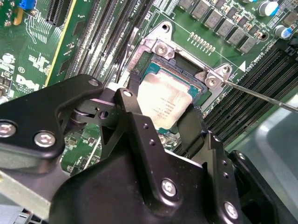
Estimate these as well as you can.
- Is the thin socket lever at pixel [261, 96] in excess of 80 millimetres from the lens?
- yes
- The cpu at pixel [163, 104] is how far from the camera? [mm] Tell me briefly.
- Roughly 144 millimetres.
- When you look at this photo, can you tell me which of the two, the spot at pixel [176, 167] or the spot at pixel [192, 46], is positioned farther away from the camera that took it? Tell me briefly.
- The spot at pixel [192, 46] is further.
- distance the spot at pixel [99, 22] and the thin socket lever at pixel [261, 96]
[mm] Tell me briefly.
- Just about 113 millimetres.
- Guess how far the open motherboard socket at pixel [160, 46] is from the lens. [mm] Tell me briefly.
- I'd say 131 millimetres.
